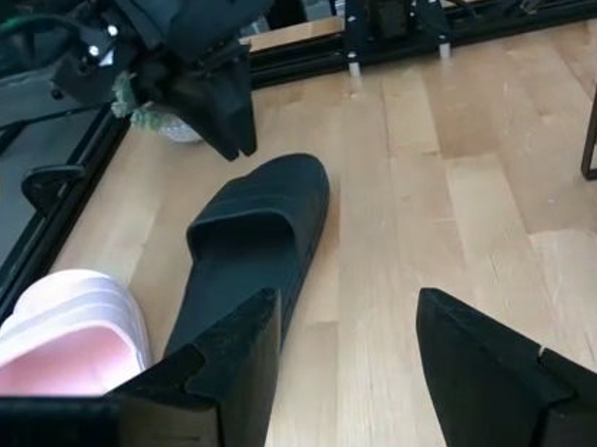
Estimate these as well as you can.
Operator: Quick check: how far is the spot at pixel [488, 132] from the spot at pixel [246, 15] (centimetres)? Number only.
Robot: 25.3
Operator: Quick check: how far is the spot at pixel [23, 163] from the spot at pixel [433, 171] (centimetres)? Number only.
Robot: 282.8
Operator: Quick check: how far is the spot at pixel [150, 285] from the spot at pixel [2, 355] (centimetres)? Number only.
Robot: 12.3
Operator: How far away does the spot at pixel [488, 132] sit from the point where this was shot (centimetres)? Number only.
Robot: 42.4
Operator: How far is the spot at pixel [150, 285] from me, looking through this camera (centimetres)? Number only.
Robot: 40.6
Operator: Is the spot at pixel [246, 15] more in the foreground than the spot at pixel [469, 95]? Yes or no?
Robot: Yes
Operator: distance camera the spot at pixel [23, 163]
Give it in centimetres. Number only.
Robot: 266.8
